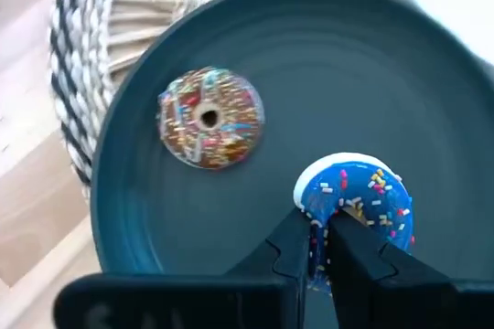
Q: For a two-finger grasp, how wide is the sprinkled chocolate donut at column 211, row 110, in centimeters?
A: 4.9 cm
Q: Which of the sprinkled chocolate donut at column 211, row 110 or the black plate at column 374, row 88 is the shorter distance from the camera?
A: the sprinkled chocolate donut
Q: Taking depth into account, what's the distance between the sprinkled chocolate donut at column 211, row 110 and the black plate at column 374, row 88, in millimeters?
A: 88 mm
